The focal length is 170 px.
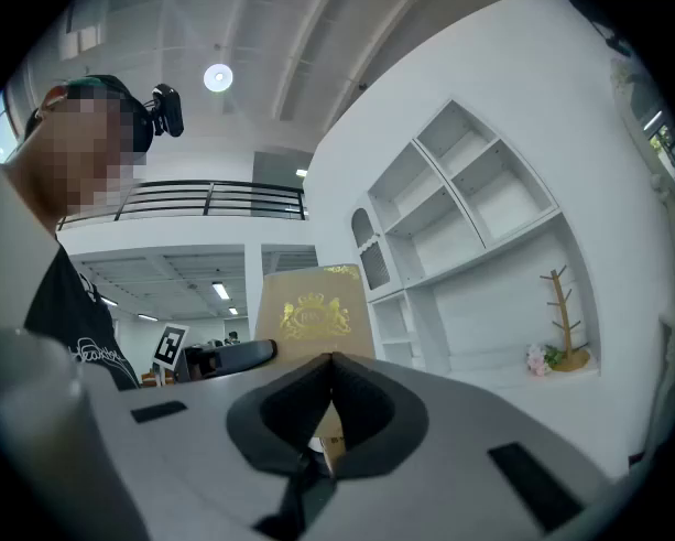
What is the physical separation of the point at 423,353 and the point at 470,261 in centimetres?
45.8

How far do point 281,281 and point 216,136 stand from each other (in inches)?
175.13

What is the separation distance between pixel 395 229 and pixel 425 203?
22.0cm

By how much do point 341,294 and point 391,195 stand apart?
103.6 centimetres

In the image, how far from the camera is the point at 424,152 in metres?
0.627

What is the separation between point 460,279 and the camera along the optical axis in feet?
2.454

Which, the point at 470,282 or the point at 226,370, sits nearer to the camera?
the point at 226,370

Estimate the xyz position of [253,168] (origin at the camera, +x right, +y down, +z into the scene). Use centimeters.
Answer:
(-181.1, -225.0, 307.0)

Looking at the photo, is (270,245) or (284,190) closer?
(270,245)

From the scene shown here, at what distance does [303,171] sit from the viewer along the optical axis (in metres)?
3.516

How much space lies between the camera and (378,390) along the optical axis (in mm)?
65

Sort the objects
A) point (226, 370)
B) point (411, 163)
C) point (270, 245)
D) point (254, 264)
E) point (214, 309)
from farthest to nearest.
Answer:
point (214, 309)
point (270, 245)
point (254, 264)
point (411, 163)
point (226, 370)

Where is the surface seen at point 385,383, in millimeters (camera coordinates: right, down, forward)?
(23, 54, 68)

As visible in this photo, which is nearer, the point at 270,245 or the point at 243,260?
the point at 270,245

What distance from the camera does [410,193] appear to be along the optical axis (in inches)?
38.31

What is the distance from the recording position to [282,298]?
0.778ft

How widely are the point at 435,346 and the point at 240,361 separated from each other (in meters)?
0.888

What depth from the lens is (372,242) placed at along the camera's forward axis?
0.959 m

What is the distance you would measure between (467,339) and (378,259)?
0.652 metres

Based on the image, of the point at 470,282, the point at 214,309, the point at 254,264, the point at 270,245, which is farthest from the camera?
the point at 214,309

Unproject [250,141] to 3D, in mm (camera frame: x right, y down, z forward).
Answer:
(-1805, -2723, 2740)

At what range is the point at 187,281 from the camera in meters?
2.763

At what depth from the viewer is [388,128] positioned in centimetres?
108.1
